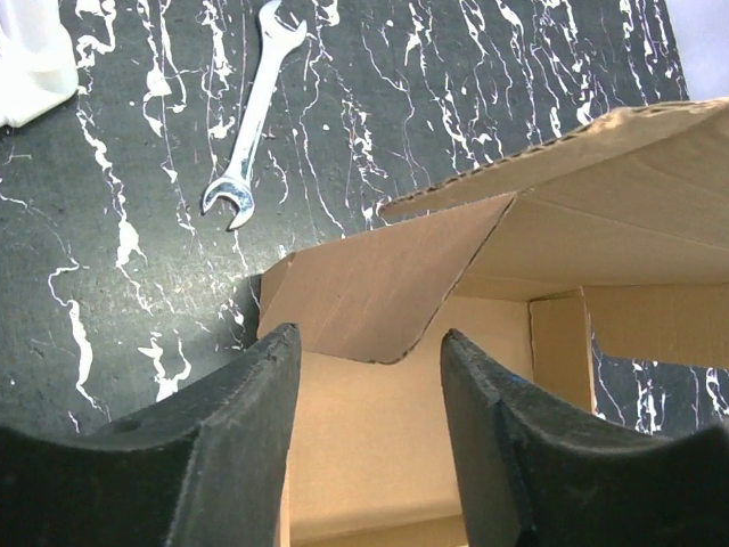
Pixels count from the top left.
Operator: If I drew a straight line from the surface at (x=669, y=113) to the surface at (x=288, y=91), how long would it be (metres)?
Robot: Looks like 0.330 metres.
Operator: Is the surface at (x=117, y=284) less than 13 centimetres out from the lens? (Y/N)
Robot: N
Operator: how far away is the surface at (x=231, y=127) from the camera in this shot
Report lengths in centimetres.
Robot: The camera is 35.0 centimetres from the surface at (x=231, y=127).
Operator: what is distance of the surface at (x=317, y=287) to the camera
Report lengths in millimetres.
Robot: The depth is 225 millimetres.
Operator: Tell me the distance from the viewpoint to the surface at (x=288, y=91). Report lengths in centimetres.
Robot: Roughly 37.5 centimetres from the viewpoint.
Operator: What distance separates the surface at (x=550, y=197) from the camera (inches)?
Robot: Roughly 5.3 inches from the viewpoint.
